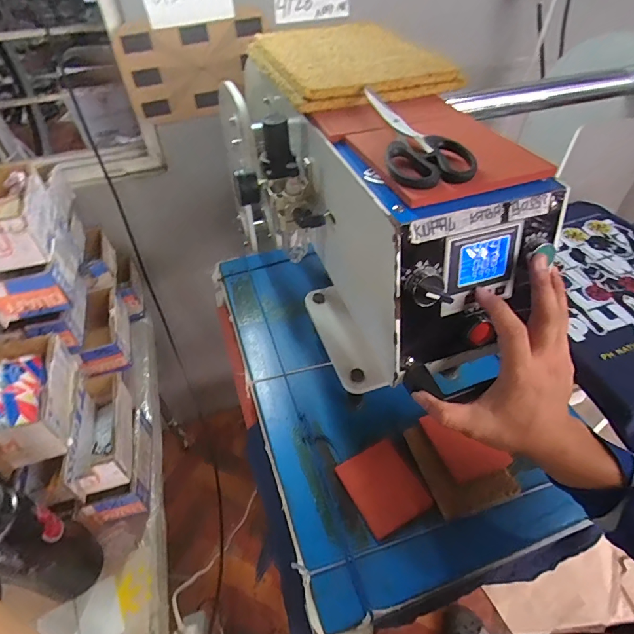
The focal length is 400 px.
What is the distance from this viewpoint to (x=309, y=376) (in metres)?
0.589

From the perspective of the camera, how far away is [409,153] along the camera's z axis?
32.7cm

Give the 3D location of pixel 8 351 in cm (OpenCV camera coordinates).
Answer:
(-44.6, 5.0, 57.5)

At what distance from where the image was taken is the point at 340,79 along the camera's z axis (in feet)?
1.403

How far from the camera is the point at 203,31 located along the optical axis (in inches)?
29.27

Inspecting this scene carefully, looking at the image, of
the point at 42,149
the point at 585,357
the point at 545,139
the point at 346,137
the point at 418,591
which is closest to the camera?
the point at 346,137

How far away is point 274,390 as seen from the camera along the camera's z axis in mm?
572

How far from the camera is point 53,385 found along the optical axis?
0.540m

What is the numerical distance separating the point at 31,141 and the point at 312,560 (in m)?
1.428

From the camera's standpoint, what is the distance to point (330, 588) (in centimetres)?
40.8

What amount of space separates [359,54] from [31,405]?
62.3 centimetres

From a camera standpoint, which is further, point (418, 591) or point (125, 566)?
point (125, 566)

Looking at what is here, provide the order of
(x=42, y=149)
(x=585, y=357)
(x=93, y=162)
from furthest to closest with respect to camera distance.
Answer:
1. (x=42, y=149)
2. (x=93, y=162)
3. (x=585, y=357)

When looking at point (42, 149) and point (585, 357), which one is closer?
point (585, 357)

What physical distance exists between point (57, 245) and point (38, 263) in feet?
0.190

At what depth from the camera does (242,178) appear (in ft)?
1.493

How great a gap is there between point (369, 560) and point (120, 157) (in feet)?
3.015

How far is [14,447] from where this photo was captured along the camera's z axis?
50.7cm

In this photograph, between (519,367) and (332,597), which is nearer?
(519,367)

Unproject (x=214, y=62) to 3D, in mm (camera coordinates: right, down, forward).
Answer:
(-201, -499, 780)

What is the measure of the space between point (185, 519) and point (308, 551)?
3.735ft

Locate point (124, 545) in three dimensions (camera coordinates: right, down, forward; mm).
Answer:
(-300, 355, 619)

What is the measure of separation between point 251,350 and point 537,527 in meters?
0.436
